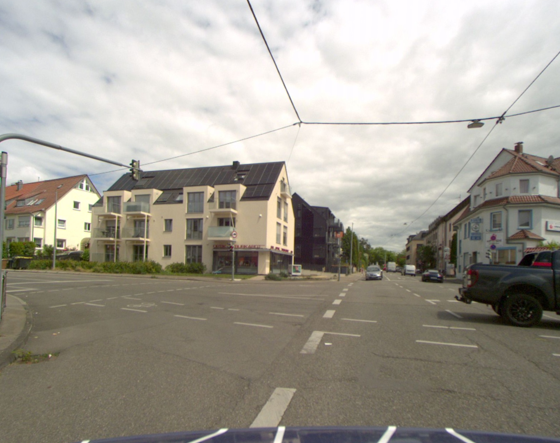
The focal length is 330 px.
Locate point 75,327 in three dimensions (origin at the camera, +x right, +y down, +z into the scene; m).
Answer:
(-4.79, 2.47, 7.38)

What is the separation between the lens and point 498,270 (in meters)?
7.55

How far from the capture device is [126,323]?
7.99 m

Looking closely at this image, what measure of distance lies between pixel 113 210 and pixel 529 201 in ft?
138

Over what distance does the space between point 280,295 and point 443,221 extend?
5442 cm

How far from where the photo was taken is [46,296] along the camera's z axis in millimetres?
12455

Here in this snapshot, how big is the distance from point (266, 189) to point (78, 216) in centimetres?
3235

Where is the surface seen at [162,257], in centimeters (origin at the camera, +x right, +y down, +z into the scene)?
(-1269, 395, 3481)

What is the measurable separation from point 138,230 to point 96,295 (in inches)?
1095

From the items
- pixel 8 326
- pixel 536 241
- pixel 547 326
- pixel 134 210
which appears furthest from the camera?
pixel 134 210

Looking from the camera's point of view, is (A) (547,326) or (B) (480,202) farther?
(B) (480,202)

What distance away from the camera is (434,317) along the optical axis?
9088 millimetres

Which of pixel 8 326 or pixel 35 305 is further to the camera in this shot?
pixel 35 305

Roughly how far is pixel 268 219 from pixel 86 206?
33.6 meters

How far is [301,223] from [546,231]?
28.8 metres

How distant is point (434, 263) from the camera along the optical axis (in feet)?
223

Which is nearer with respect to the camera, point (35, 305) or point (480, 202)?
point (35, 305)

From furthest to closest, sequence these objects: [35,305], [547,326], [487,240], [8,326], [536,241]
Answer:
[487,240], [536,241], [35,305], [547,326], [8,326]

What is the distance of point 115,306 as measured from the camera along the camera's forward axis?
10403mm

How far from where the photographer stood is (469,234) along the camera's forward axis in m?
37.3

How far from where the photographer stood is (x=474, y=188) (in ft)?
122

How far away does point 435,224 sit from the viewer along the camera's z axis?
7352 centimetres

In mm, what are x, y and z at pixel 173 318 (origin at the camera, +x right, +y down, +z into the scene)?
(-2957, 2670, 8743)
